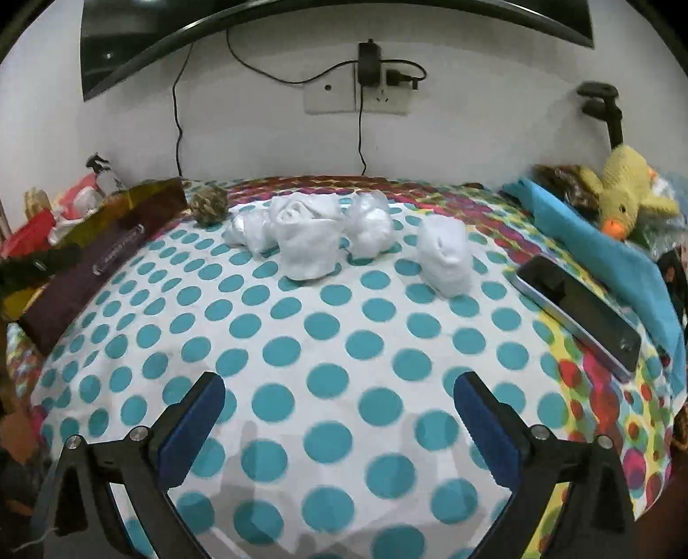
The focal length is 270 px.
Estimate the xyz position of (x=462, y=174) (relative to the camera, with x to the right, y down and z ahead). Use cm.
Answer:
(20.2, -18.1, 41.3)

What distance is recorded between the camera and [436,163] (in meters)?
0.412

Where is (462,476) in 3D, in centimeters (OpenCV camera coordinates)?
(5.9, 9.5, 9.9)

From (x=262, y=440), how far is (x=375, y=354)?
84 mm

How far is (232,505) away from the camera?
3.54 inches

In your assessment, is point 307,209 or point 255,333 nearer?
point 255,333

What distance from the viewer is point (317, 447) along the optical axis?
0.389 feet

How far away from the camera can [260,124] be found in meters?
0.420

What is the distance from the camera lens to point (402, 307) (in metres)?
0.197

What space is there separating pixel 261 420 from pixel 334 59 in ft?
1.549

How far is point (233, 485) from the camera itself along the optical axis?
99 mm

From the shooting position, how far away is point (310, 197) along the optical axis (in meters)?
0.213

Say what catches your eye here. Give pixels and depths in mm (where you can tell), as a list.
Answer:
- small brown woven ball [209,205]: 304 mm
- blue cloth [607,256]
- yellow knitted duck [627,198]
- dotted tablecloth [322,345]: 172 mm
- wall socket [376,98]: 362 mm
- dark phone [578,311]

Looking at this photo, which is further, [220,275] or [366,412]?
[220,275]

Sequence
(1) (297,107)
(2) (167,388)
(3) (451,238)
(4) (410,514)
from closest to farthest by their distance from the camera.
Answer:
(4) (410,514) < (2) (167,388) < (3) (451,238) < (1) (297,107)

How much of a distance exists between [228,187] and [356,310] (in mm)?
386

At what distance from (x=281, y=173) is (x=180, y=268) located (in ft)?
0.970

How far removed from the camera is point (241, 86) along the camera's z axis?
1.229 ft
